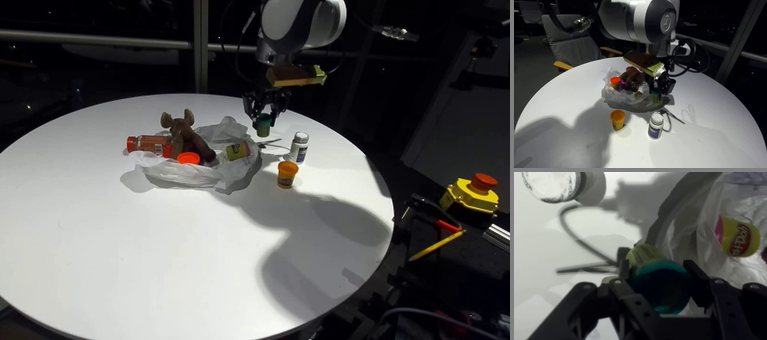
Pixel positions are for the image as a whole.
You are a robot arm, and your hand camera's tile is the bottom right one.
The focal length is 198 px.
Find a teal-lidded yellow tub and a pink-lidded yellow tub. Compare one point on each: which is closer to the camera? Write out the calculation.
Teal-lidded yellow tub: pixel (660, 280), depth ≈ 14.0 cm
Pink-lidded yellow tub: pixel (739, 236), depth ≈ 19.8 cm
Depths: 14.0 < 19.8
Answer: teal-lidded yellow tub
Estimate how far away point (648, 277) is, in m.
0.14
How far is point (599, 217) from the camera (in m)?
0.24
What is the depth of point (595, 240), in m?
0.25
